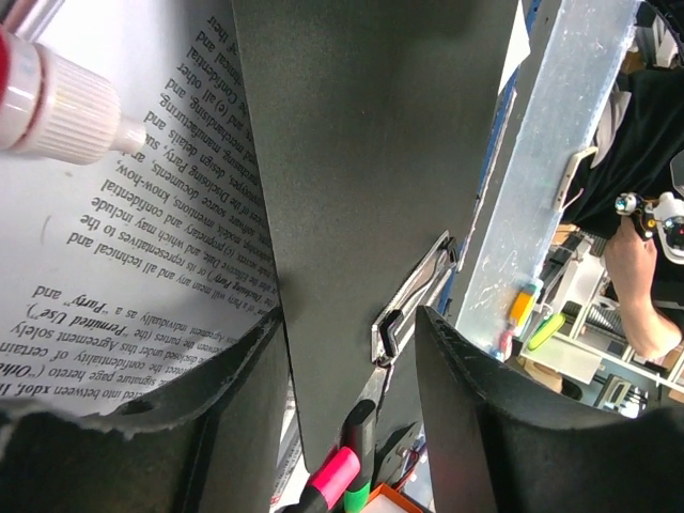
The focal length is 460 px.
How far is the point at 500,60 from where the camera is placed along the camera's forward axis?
0.822 feet

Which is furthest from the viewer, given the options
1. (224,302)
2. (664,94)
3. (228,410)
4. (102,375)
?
(664,94)

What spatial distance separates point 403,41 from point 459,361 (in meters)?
0.114

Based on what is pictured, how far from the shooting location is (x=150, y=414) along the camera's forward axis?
0.227 feet

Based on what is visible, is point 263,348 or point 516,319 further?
point 516,319

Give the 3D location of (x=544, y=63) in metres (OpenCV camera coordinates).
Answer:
(0.150, -0.142, 0.334)

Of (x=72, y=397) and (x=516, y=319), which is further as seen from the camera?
(x=516, y=319)

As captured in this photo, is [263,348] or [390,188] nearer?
[263,348]

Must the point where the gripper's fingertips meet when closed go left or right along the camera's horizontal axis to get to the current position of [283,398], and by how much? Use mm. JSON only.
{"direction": "left", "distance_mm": 19}

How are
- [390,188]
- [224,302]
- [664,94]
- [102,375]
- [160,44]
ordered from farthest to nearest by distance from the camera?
1. [664,94]
2. [390,188]
3. [224,302]
4. [102,375]
5. [160,44]

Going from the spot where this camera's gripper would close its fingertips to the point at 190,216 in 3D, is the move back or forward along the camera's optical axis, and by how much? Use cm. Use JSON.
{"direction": "back", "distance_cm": 2.7}

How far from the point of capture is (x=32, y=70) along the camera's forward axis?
68mm

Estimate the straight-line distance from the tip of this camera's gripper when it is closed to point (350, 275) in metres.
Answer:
0.036

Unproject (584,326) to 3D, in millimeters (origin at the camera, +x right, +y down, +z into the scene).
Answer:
(1810, 524, 3370)

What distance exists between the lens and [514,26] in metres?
0.251

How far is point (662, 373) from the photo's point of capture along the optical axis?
298.9 cm

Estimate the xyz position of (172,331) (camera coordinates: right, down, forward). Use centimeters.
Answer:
(-4.8, 2.2, 13.3)

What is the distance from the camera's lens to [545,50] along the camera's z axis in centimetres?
32.5

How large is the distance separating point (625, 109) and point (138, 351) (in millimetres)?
1061

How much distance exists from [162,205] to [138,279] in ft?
0.064

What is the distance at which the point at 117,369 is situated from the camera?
0.122 meters

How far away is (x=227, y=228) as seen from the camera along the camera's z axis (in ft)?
0.440

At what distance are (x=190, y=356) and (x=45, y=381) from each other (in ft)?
0.141

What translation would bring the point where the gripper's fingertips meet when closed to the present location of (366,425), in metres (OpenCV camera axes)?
(0.012, 0.089, 0.145)

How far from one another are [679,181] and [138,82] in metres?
0.249

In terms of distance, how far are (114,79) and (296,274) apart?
0.247 ft

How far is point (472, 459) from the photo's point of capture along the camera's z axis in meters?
0.066
